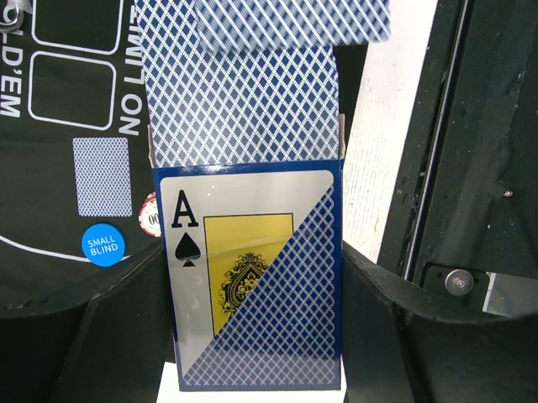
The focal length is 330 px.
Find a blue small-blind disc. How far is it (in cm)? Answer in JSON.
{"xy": [102, 244], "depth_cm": 37.4}
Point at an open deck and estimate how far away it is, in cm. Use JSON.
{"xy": [252, 277], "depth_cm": 11.9}
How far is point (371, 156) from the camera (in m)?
0.350
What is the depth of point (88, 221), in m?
0.374
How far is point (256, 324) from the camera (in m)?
0.123
